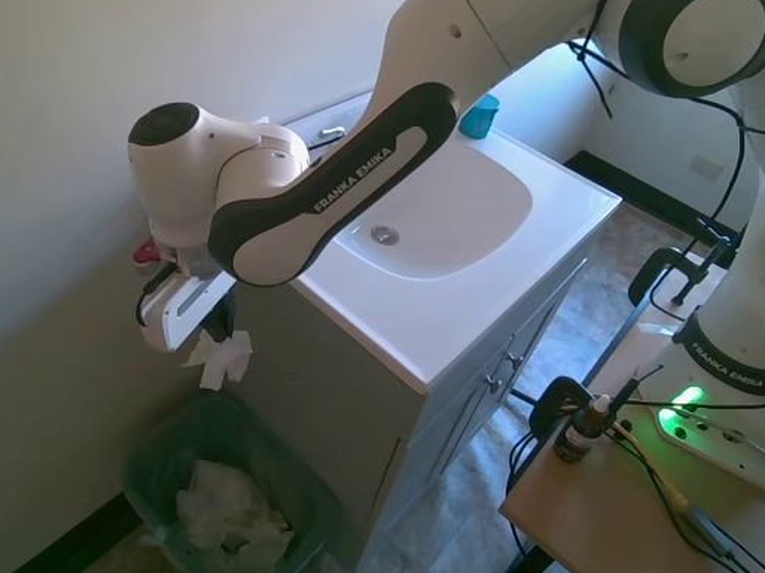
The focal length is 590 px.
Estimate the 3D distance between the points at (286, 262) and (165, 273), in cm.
17.9
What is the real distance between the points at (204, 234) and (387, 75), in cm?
25.8
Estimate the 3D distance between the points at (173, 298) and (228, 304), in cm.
13.1
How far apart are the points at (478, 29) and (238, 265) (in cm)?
28.3
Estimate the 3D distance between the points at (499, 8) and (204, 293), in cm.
44.0
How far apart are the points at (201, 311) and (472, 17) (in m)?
0.442
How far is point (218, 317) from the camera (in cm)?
75.3
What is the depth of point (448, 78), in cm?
47.8
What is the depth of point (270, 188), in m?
0.530
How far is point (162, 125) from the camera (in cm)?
55.3
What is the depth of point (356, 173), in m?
0.491
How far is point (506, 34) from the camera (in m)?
0.472
